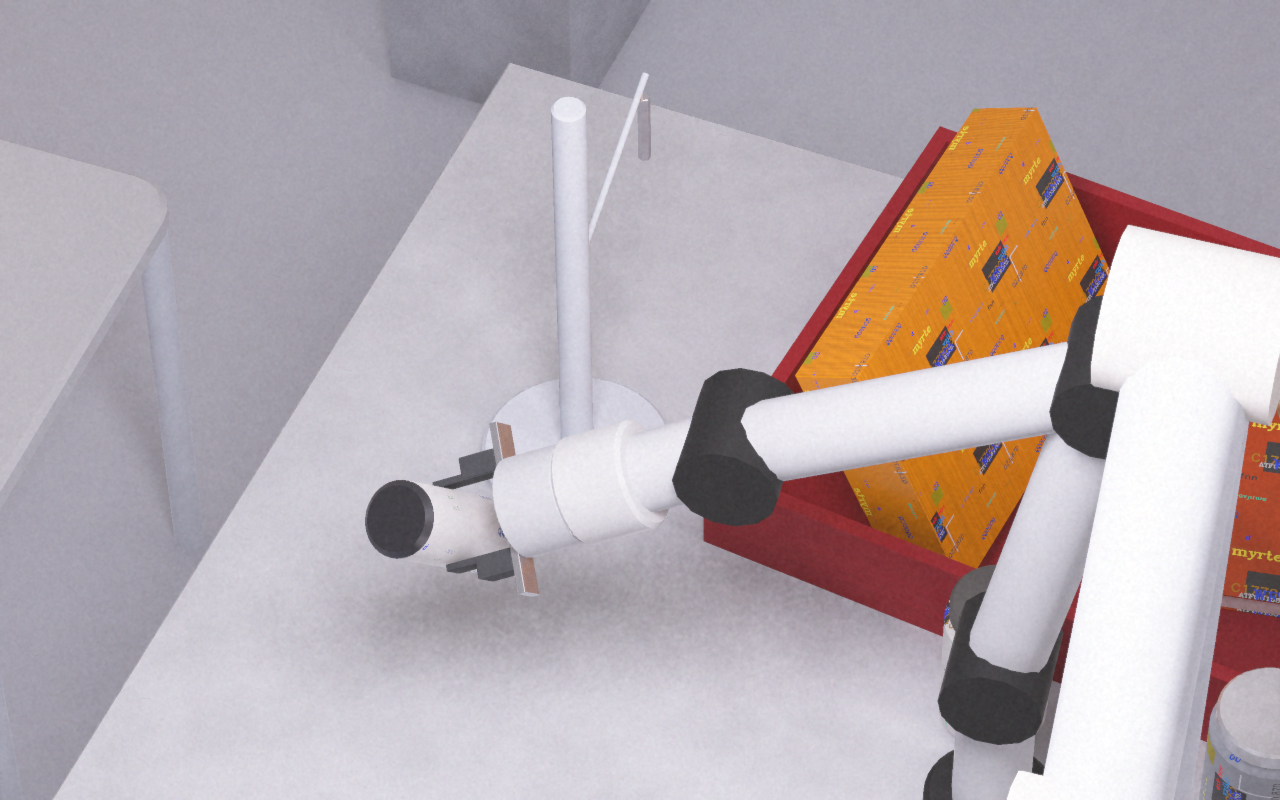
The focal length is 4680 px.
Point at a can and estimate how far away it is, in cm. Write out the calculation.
Position in the image: (432, 524)
Edge pixels: (430, 564), (446, 488)
Size in the image = √((446 - 430)² + (564 - 488)²) = 78 px
Actual size ≈ 5.2 cm
Distance from the camera = focal length × actual size / size in the image = 4680 × 5.2 / 78 = 312.0 cm
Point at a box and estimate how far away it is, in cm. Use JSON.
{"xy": [962, 299], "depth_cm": 337.6}
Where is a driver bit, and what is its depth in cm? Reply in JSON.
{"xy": [644, 128], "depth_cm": 342.9}
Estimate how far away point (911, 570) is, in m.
3.355
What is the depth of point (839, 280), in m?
3.522
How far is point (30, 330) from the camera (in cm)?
396.8
